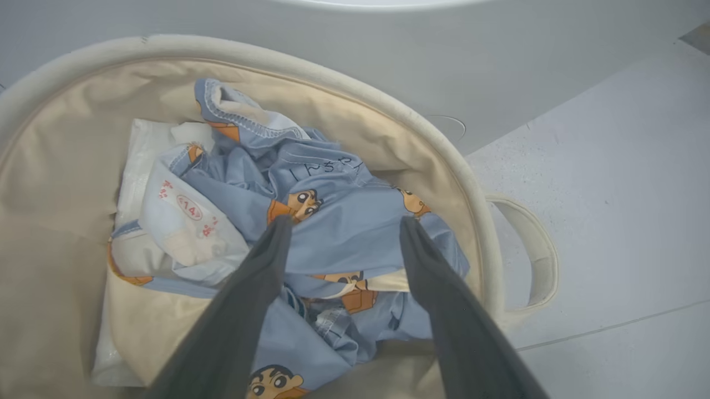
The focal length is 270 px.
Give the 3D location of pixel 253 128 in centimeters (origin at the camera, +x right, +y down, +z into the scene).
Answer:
(-6.6, -4.3, 18.1)

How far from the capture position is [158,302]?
0.188 metres

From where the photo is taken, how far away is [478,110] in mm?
292

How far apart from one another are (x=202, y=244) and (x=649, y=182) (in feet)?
3.368

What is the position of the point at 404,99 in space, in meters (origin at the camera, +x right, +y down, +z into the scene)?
(0.050, -0.091, 0.267)

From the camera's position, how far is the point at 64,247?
6.48 inches

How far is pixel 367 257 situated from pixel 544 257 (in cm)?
19.3

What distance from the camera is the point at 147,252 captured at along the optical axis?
0.194 metres

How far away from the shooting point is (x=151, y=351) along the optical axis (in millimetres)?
180

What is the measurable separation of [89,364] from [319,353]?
15.2 cm

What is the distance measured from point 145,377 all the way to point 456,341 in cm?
21.9

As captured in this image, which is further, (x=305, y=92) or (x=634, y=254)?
(x=634, y=254)

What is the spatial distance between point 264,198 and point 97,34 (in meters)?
0.162

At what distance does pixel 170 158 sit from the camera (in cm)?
19.4

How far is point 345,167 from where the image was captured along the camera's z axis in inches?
8.09

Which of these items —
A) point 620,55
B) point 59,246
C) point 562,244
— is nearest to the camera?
point 59,246

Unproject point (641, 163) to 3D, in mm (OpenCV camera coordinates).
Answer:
(775, -78, 695)

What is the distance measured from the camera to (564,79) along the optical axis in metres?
0.240

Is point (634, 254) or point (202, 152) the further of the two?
point (634, 254)

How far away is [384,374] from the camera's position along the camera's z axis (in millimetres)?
198

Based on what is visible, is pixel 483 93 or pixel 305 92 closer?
pixel 305 92

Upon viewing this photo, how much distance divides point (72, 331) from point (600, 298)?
75.9cm

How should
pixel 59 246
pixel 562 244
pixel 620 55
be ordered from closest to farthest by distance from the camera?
pixel 59 246 < pixel 620 55 < pixel 562 244
